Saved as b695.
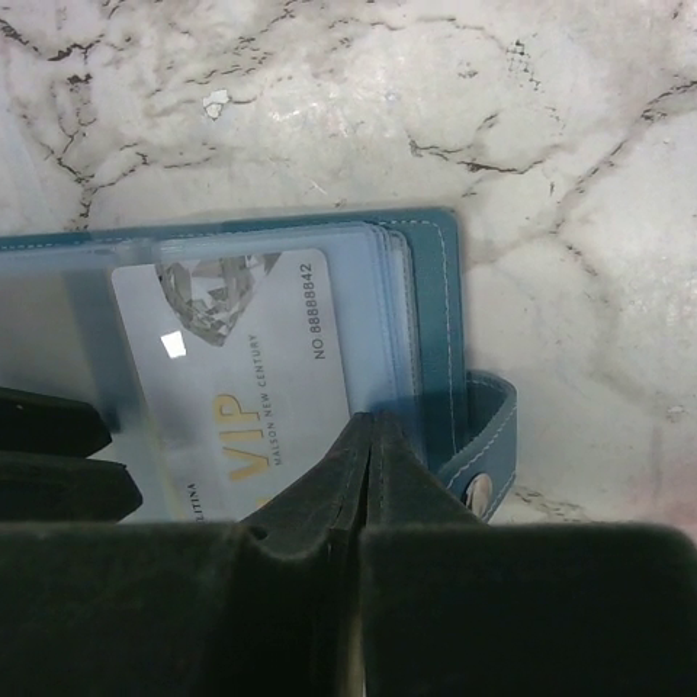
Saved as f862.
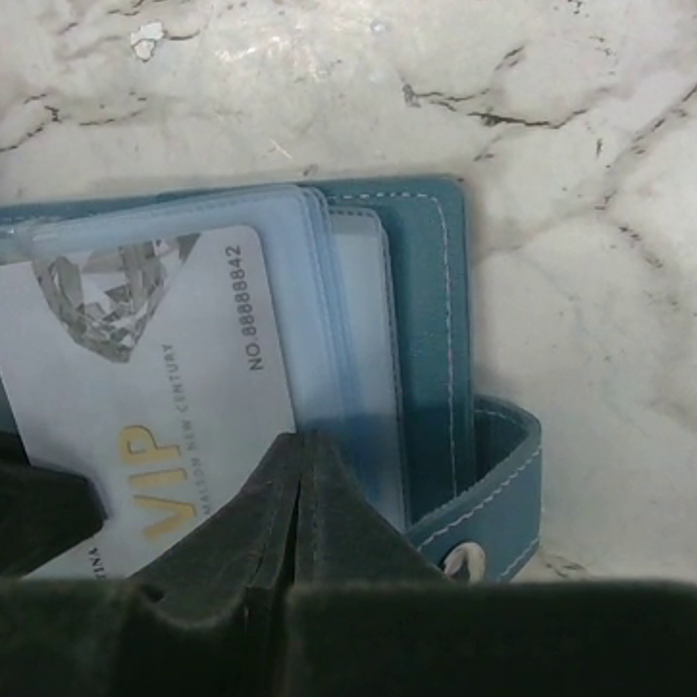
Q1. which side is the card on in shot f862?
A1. left

